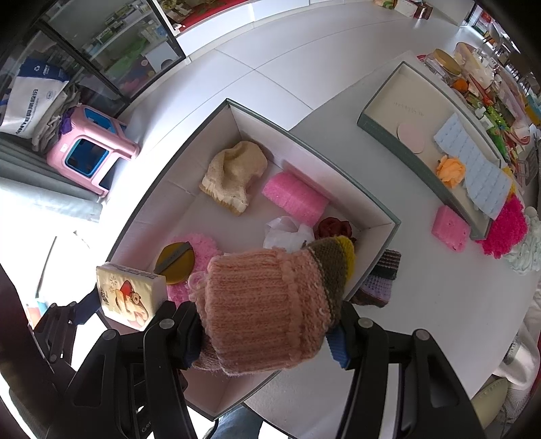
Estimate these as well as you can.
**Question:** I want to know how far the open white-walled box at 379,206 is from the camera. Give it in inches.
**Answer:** Maybe 6.1 inches.

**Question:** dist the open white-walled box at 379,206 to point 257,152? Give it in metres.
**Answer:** approx 0.145 metres

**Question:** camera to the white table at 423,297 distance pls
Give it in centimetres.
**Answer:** It's about 22.4 centimetres away.

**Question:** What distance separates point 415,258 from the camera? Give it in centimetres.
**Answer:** Looks like 23.1 centimetres.

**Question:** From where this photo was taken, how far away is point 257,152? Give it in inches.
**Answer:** Point 257,152 sits about 8.9 inches away.

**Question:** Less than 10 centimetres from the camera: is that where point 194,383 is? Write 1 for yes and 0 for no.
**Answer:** 0

